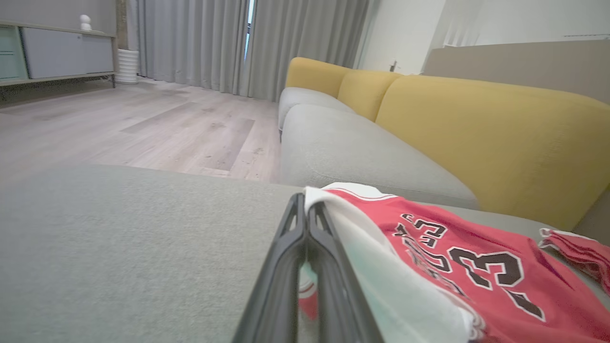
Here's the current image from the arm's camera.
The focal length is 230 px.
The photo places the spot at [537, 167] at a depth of 59.7cm.
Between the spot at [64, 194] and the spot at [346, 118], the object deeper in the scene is the spot at [346, 118].
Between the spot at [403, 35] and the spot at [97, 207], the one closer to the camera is the spot at [97, 207].
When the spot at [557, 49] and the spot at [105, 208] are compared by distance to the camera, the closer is the spot at [105, 208].
